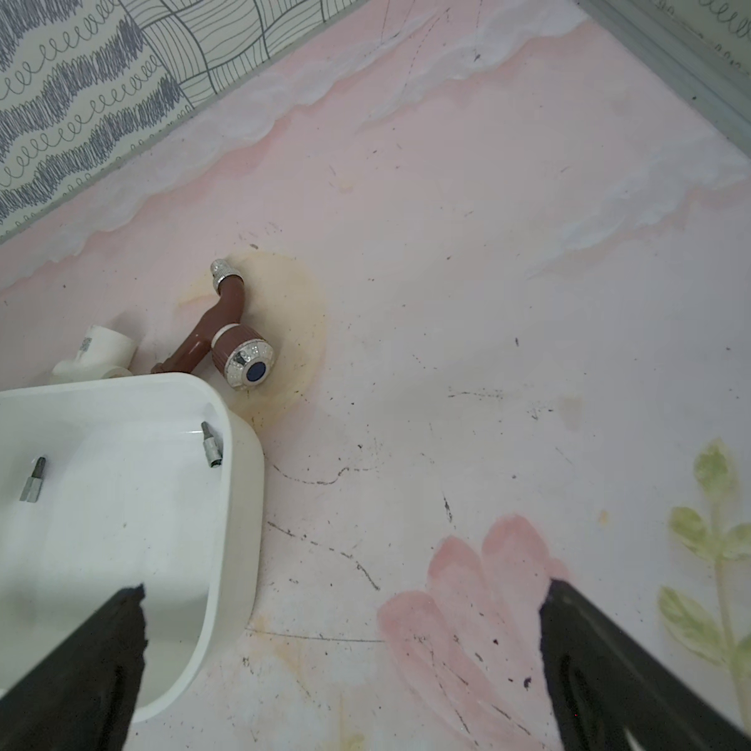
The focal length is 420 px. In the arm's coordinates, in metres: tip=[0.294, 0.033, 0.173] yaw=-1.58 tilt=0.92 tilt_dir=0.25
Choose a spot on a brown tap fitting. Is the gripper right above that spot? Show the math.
Brown tap fitting: at (245, 355)
Where the gripper would land: (432, 583)
Offset right in the picture: about -0.107 m
Offset up in the picture: about 0.128 m
Picture right, in the arm's axes = (cos(yaw), sin(yaw)) = (cos(-1.58), sin(-1.58)) = (-0.009, -1.000)
Picture up, in the arm's axes = (-sin(yaw), cos(yaw)) = (1.000, -0.009)
Move = offset right * picture right + offset up * picture up = -0.107 * (-0.009, -1.000) + 0.128 * (1.000, -0.009) = (0.129, 0.106) m
Target = tip + move = (0.294, 0.033) + (0.129, 0.106) = (0.423, 0.139) m
Distance to move = sqrt(0.129^2 + 0.106^2) = 0.167 m
Lined up (within 0.02 m)? 0.167 >= 0.02, so no
